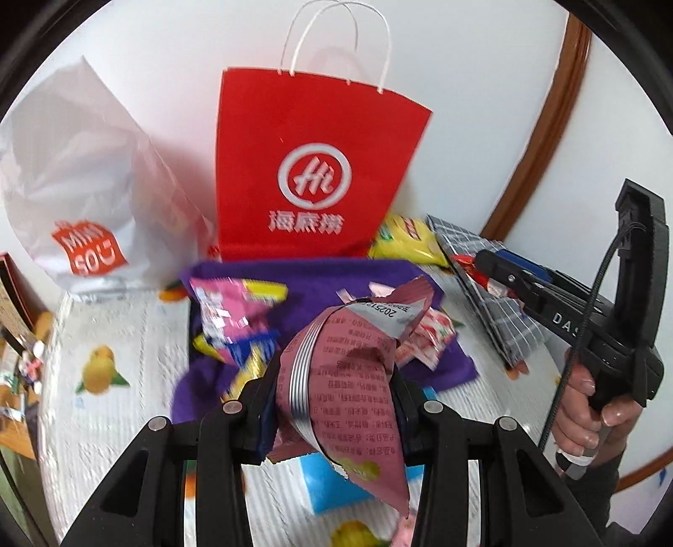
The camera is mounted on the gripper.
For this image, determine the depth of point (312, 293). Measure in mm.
Roughly 359 millimeters from the viewpoint.
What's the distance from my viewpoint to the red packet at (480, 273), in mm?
About 181 millimeters from the camera.
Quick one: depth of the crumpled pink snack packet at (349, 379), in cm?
It's about 8.2 centimeters away.
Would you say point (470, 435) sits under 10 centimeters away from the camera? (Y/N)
Y
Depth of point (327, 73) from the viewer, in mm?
273 millimeters or so.
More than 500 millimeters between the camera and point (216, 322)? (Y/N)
N
